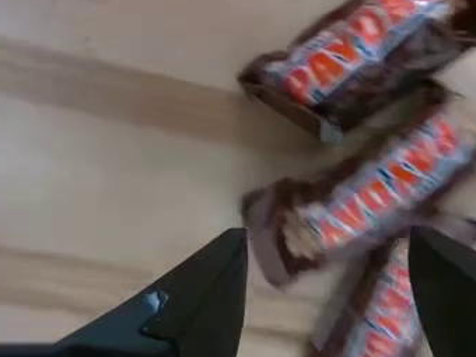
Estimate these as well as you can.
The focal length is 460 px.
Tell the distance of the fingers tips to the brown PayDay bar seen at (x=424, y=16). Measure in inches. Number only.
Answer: 3.0
